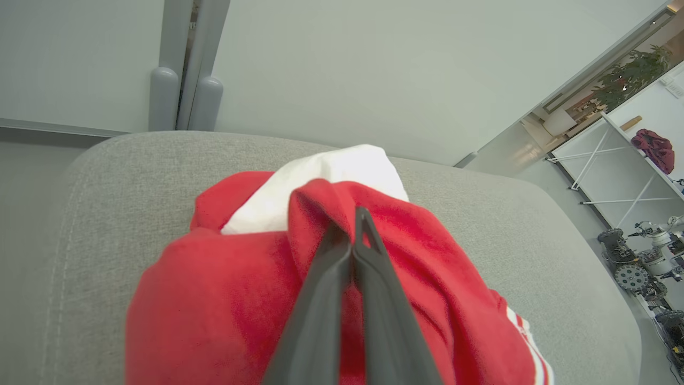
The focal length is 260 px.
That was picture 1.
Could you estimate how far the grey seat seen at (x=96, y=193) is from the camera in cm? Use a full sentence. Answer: From the lens, the grey seat seen at (x=96, y=193) is about 19.7 centimeters away.
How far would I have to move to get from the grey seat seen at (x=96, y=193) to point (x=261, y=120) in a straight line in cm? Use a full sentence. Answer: In the real scene, the grey seat seen at (x=96, y=193) and point (x=261, y=120) are separated by 42.0 centimeters, point to point.
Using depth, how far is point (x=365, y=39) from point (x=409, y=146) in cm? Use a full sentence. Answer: Measured point to point, point (x=365, y=39) and point (x=409, y=146) are 43.9 centimeters apart.
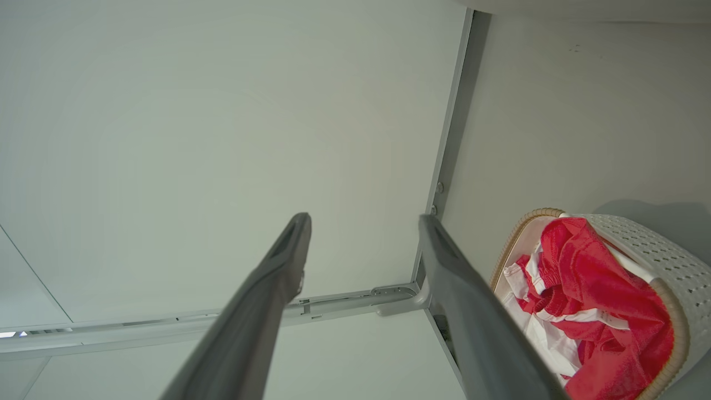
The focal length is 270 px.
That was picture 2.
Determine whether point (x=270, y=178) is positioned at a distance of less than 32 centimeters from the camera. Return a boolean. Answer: false
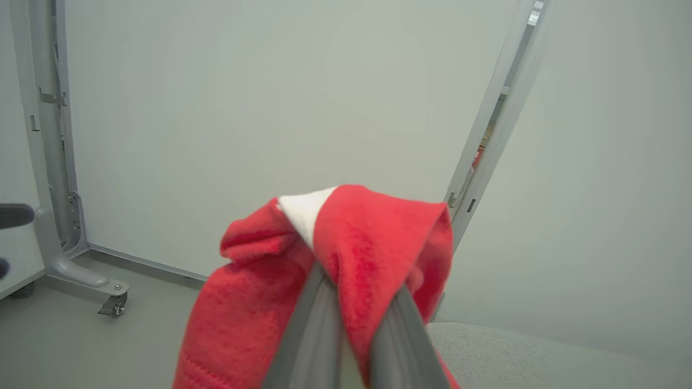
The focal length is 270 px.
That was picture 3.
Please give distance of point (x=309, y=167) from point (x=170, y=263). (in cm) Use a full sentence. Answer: The distance from point (x=309, y=167) to point (x=170, y=263) is 51.0 centimeters.
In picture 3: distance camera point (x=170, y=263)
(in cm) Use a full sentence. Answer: Relative to the camera, point (x=170, y=263) sits at a depth of 76.0 centimeters.
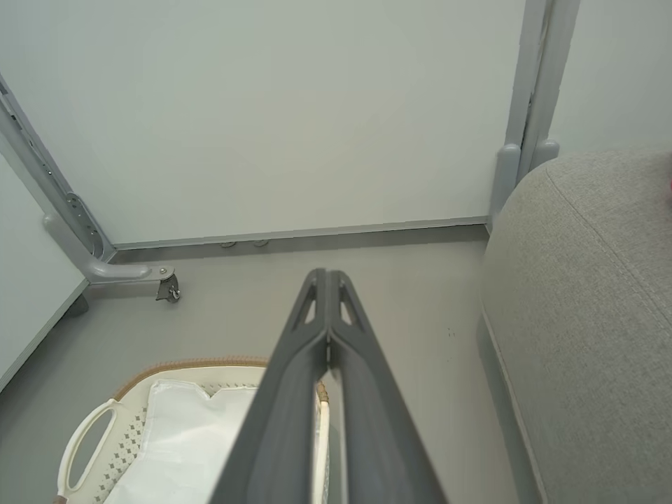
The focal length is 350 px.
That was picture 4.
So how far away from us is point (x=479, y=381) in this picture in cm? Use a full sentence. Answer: Point (x=479, y=381) has a depth from the camera of 55.6 centimeters.
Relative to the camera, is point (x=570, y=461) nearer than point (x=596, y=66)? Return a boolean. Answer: true
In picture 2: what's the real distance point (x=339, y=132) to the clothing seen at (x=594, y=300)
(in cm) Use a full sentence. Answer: The clothing seen at (x=594, y=300) lies at a distance from point (x=339, y=132) of about 59.0 centimeters.
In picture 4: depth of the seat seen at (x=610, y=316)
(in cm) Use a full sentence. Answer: The distance between the lens and the seat seen at (x=610, y=316) is 26.8 centimeters.
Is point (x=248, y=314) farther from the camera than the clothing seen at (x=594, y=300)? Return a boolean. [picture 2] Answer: false
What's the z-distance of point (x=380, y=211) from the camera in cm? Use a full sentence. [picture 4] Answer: The range from the camera to point (x=380, y=211) is 76.9 centimeters.
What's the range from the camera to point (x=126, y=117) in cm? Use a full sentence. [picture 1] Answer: The camera sees point (x=126, y=117) at a depth of 47.2 centimeters.
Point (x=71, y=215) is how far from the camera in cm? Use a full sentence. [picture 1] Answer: The range from the camera to point (x=71, y=215) is 18.7 centimeters.
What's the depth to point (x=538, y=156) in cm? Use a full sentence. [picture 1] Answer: The depth at point (x=538, y=156) is 323.1 centimeters.
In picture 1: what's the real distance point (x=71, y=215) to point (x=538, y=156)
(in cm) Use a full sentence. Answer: Taking depth into account, point (x=71, y=215) and point (x=538, y=156) are 407.1 centimeters apart.
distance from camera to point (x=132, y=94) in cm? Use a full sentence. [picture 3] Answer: The depth of point (x=132, y=94) is 61.2 centimeters.
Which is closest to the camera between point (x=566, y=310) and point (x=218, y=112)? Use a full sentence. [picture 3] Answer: In the comparison between point (x=566, y=310) and point (x=218, y=112), the closer to the camera is point (x=218, y=112).
